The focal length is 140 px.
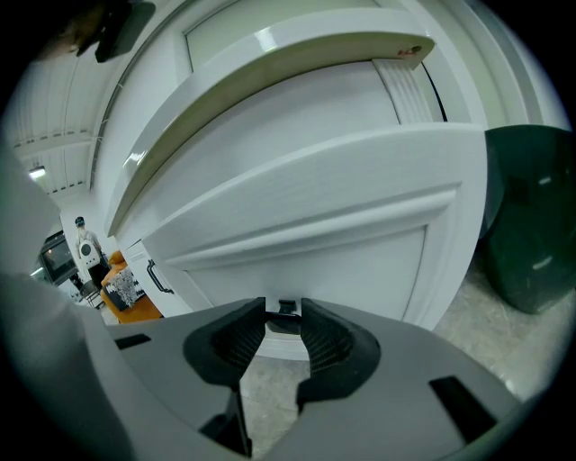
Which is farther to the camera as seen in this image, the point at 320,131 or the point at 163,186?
the point at 163,186

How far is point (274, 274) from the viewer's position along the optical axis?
0.11 meters

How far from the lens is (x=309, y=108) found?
0.11 metres

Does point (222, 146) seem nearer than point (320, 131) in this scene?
No

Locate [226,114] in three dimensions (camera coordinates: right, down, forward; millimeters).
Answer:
(-70, -140, 123)

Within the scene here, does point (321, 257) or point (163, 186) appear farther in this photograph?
point (163, 186)

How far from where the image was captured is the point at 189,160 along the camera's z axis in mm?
155

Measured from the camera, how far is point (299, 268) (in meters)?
0.11

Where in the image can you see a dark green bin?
[530, 216]

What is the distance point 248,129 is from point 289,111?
0.159 feet

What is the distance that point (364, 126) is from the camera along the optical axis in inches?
4.16

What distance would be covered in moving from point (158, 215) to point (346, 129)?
336 millimetres

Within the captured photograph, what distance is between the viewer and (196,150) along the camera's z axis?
148 millimetres

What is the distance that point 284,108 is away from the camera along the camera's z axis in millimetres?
113

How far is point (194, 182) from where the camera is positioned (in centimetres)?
16.8

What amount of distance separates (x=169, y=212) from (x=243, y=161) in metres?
0.17

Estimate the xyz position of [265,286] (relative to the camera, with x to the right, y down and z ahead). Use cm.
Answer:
(-1.9, 4.8, 11.8)

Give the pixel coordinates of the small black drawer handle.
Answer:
(285, 309)

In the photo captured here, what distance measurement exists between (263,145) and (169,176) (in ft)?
0.55
